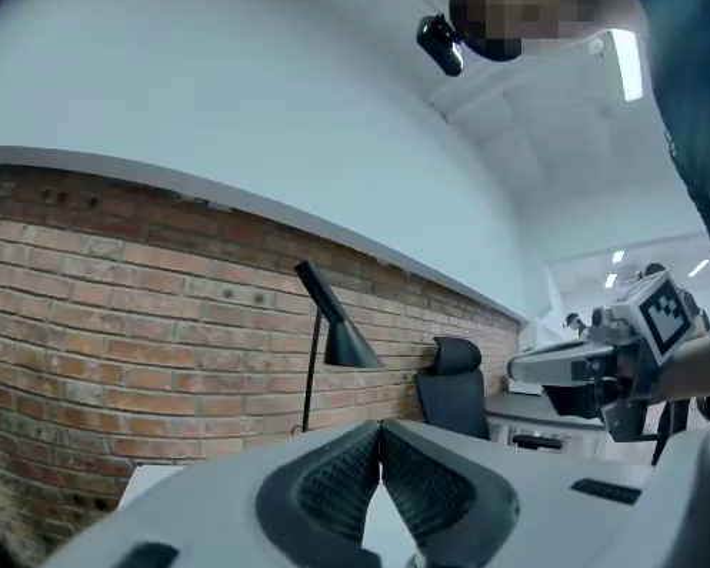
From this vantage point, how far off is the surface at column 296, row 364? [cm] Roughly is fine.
It's roughly 60 cm from the lens.
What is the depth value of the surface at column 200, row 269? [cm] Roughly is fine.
About 51 cm from the camera.
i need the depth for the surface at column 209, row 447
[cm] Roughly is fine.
About 40 cm from the camera.
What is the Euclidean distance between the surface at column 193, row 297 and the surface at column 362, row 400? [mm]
611 mm or so.
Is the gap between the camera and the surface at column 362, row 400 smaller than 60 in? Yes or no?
yes
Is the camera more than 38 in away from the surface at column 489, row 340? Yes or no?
yes
